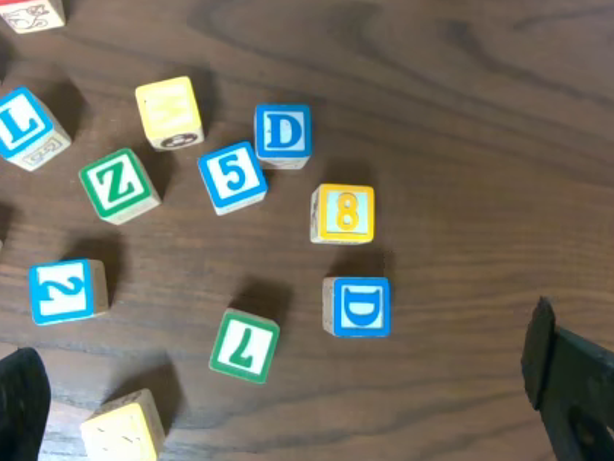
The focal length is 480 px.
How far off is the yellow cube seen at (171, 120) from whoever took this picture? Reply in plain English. From the viewpoint of this photo, the yellow cube seen at (171, 120) is 10.2 inches away.
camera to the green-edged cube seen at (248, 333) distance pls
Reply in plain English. Relative to the camera, the green-edged cube seen at (248, 333) sits at a depth of 9.6 inches.
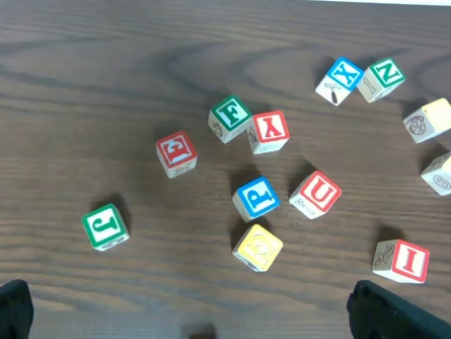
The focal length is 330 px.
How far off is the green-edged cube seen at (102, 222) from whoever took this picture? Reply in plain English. From the viewpoint of this photo, the green-edged cube seen at (102, 222) is 11.2 inches away.
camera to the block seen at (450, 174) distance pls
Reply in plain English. Relative to the camera, the block seen at (450, 174) sits at a depth of 12.2 inches.
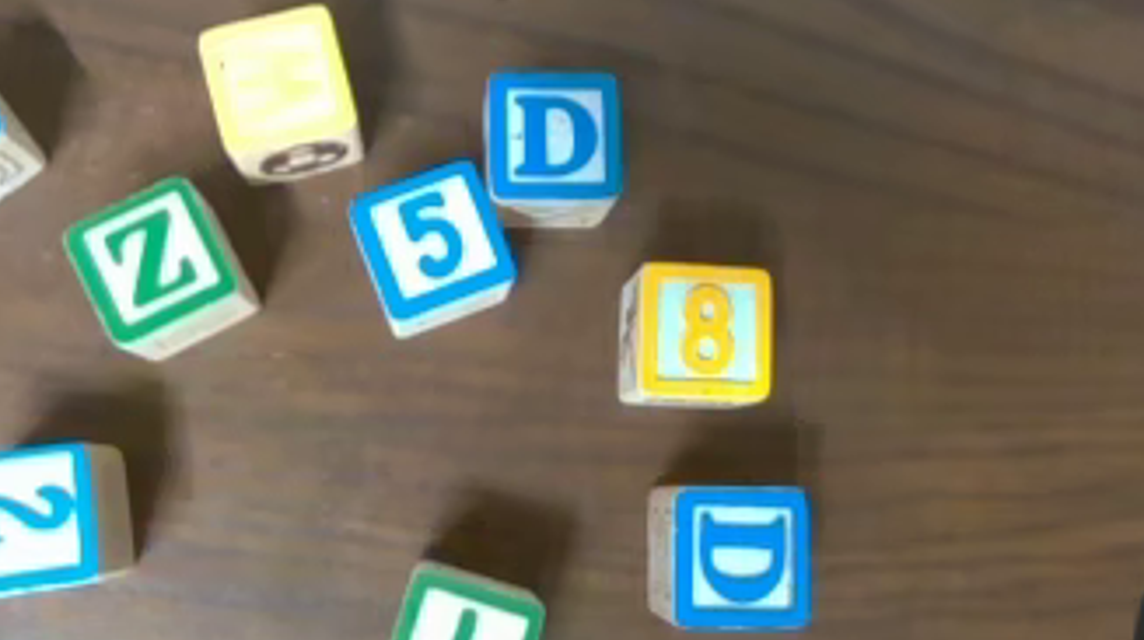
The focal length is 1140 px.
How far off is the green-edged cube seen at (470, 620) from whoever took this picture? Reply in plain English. From the viewpoint of this photo, the green-edged cube seen at (470, 620) is 9.6 inches away.
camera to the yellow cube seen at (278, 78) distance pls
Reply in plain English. Relative to the camera, the yellow cube seen at (278, 78) sits at a depth of 10.2 inches.
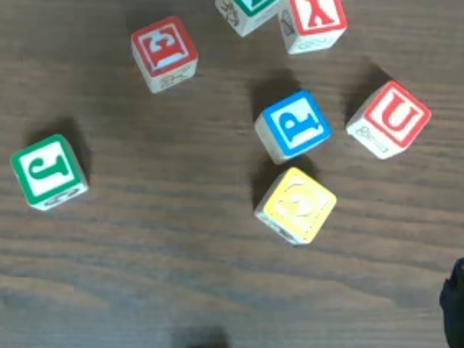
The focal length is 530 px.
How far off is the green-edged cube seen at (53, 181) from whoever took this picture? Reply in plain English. From the viewpoint of this photo, the green-edged cube seen at (53, 181) is 11.1 inches away.
